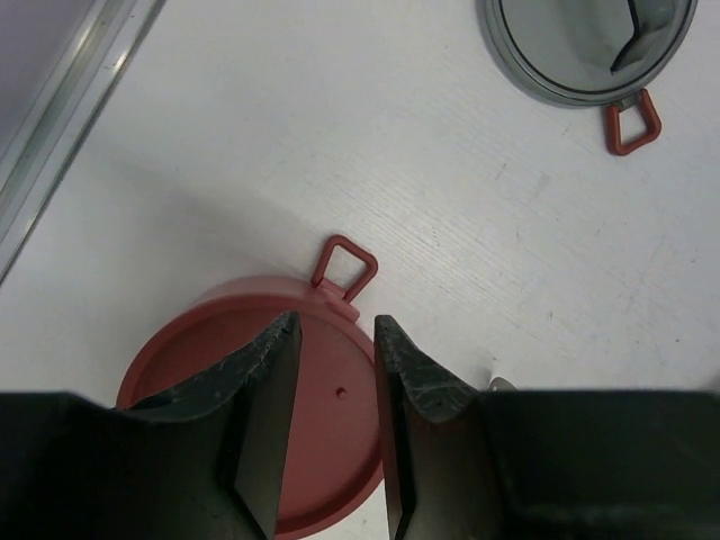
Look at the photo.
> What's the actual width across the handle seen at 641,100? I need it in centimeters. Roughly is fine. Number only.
4
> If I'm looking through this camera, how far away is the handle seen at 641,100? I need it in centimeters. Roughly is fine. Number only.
30
